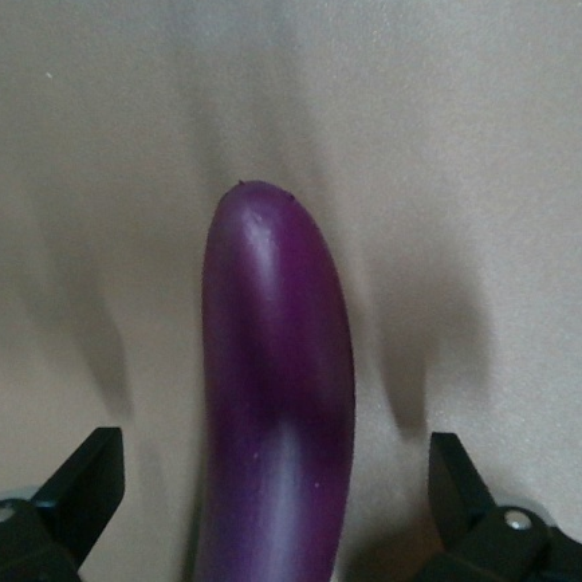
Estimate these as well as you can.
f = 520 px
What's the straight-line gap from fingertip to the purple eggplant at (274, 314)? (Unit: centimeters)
The purple eggplant at (274, 314) is 7.0 cm away.

